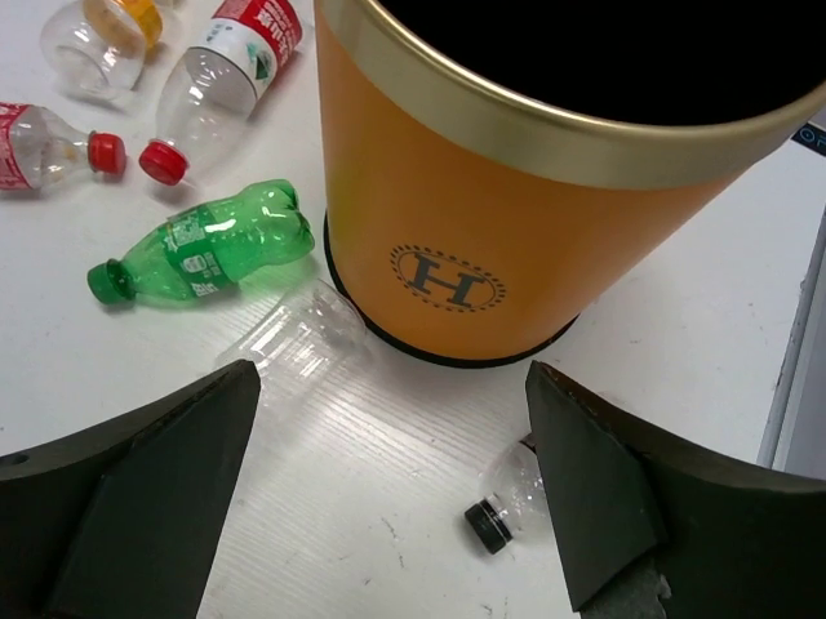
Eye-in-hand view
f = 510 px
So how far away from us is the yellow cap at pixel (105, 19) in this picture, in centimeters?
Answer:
About 41.3 centimeters.
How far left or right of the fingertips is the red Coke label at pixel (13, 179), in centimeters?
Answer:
29.3 centimeters left.
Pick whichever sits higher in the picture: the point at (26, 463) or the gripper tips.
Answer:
The gripper tips.
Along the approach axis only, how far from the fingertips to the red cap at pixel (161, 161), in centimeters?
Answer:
About 24.5 centimeters.
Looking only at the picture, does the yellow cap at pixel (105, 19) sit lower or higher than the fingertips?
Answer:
Higher.
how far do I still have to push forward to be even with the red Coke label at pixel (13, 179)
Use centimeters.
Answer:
About 23.1 centimeters.
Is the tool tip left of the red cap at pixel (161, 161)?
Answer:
No.
